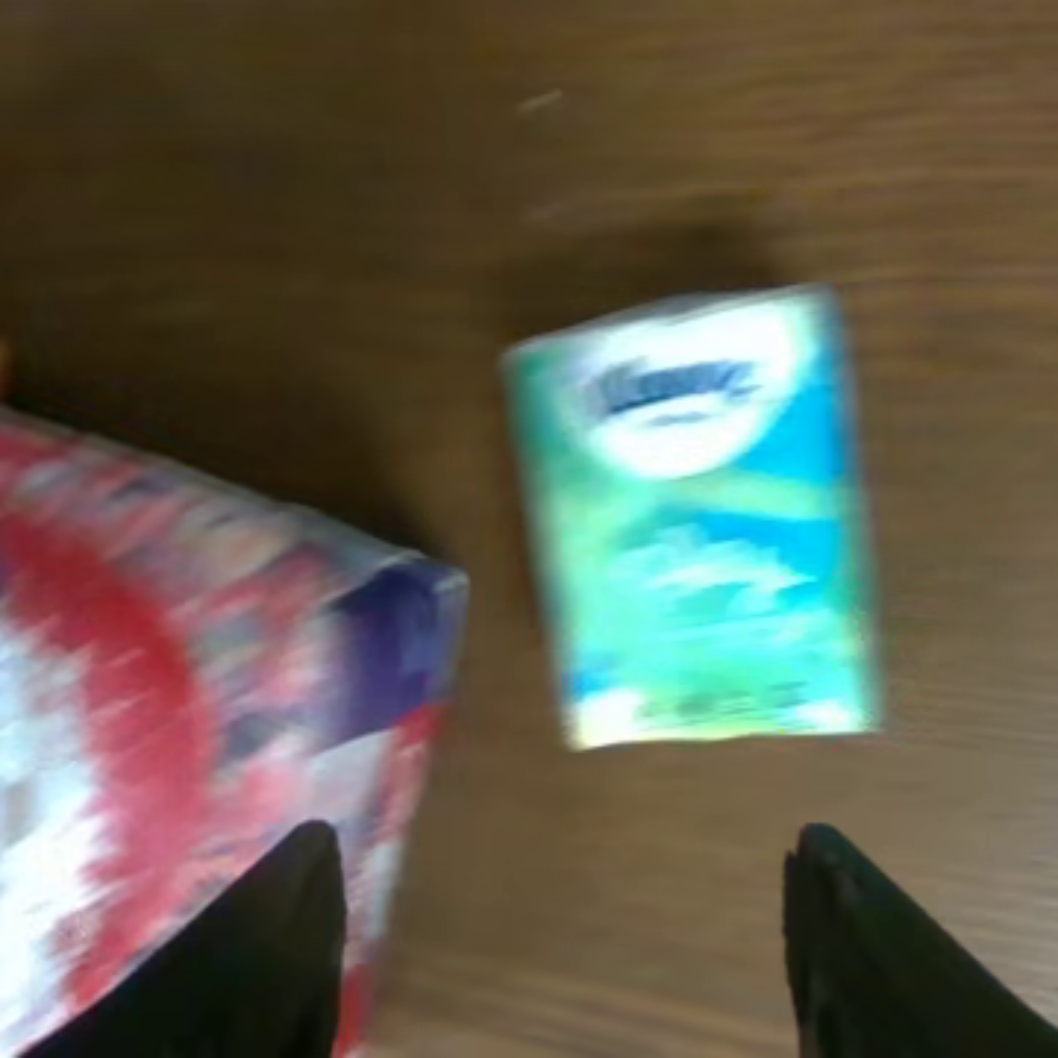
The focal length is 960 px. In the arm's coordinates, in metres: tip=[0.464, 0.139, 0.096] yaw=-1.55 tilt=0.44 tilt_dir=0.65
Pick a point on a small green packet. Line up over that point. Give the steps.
Small green packet: pixel (683, 398)
Where the gripper would land: (666, 700)
Error right in the image ≈ 0.002 m
Error up in the image ≈ 0.051 m
Image right, in the arm's axes = (cos(yaw), sin(yaw)) = (cos(-1.55), sin(-1.55)) = (0.021, -1.000)
Image up, in the arm's axes = (-sin(yaw), cos(yaw)) = (1.000, 0.021)
Move = error right × image right + error up × image up = 0.002 × (0.021, -1.000) + 0.051 × (1.000, 0.021) = (0.051, -0.001) m
Target = tip + move = (0.464, 0.139) + (0.051, -0.001) = (0.515, 0.138) m
Length of the move = √(0.051² + (-0.001)²) = 0.051 m
Lined up already (within 0.02 m)? 0.051 ≥ 0.02, so no
